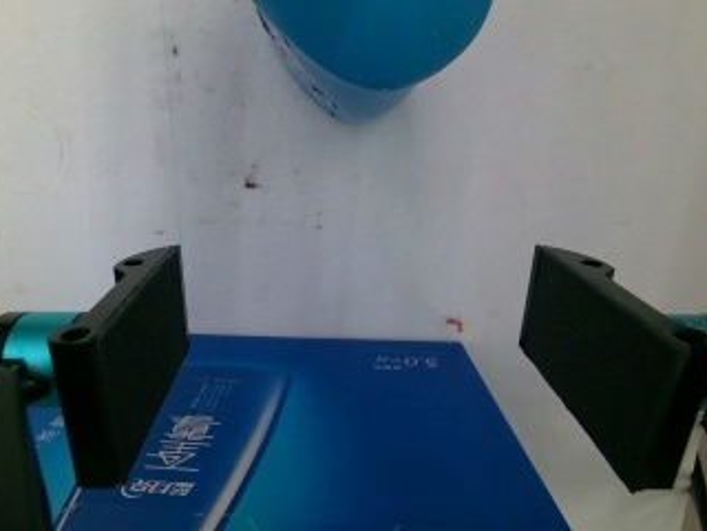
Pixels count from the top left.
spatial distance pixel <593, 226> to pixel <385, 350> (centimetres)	12.8
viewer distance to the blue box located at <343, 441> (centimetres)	17.7
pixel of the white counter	<67, 167>
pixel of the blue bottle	<372, 51>
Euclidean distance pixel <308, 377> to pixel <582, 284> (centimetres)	15.5
